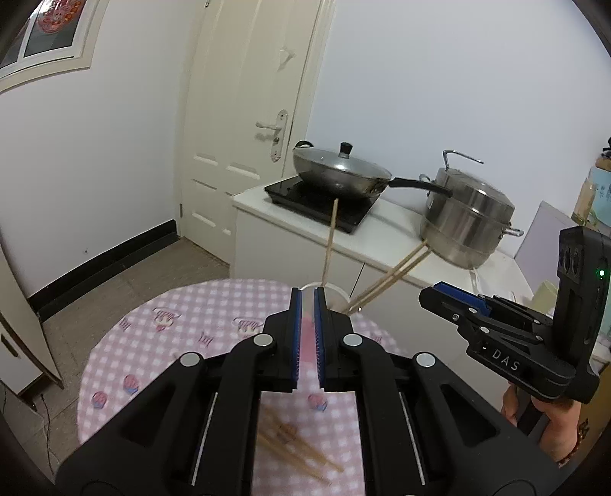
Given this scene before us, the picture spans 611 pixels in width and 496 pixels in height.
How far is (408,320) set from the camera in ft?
1.752

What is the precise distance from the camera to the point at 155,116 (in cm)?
114.3

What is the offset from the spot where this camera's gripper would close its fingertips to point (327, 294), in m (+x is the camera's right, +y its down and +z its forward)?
(0.031, 0.055, 0.223)

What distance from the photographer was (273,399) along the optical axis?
0.271m

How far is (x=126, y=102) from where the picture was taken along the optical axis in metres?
0.908

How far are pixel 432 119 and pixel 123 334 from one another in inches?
42.80

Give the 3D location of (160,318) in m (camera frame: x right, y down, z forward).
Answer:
(-0.256, 0.144, 0.336)

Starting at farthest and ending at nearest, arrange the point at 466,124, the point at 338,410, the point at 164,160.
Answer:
1. the point at 164,160
2. the point at 466,124
3. the point at 338,410

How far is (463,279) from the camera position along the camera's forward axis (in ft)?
1.716

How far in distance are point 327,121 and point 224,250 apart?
3.484 ft

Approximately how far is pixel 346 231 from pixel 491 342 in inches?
20.40

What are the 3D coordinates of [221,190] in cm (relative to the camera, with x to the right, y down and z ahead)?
(-51.8, -26.7, 134.3)

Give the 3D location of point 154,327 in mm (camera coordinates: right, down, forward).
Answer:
(-258, 155, 316)

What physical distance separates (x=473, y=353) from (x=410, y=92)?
92.8 centimetres

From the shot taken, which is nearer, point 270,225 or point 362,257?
point 362,257

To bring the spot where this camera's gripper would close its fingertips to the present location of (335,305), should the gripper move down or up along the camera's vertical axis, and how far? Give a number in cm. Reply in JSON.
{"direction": "down", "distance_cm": 7.3}

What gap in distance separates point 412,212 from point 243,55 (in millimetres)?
1144

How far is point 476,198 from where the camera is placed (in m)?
0.492

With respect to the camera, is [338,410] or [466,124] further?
[466,124]

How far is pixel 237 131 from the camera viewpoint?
1134mm

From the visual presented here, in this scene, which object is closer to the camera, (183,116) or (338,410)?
(338,410)

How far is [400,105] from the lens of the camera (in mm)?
763

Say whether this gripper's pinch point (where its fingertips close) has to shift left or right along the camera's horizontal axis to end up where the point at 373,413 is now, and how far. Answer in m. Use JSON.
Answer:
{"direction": "right", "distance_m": 0.017}

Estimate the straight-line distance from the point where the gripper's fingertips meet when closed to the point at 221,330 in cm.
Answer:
29.3

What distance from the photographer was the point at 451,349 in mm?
500

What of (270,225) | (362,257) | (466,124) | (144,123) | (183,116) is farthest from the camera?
(183,116)

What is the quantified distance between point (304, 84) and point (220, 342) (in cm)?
100.6
